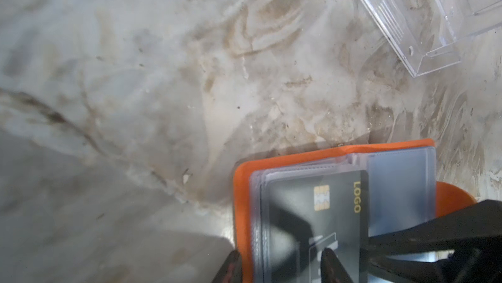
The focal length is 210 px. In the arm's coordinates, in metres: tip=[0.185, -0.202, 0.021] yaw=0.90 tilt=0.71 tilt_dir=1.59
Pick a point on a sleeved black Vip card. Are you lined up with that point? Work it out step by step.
Sleeved black Vip card: at (315, 208)
Spot straight below the gripper: (274, 261)
Error right in the picture ≈ 0.020 m
Error up in the picture ≈ 0.020 m
Picture right, in the arm's axes = (cos(yaw), sin(yaw)) = (cos(0.90), sin(0.90)) = (0.622, 0.783)
Picture up, in the arm's axes = (-sin(yaw), cos(yaw)) = (-0.783, 0.622)
Move = error right · picture right + error up · picture up = 0.020 · (0.622, 0.783) + 0.020 · (-0.783, 0.622) = (-0.003, 0.028) m
Goal = tip + move = (0.185, -0.202) + (-0.003, 0.028) = (0.182, -0.174) m
Length of the move = √((-0.003)² + 0.028²) = 0.028 m
Lined up (within 0.02 m)? 0.028 ≥ 0.02, so no
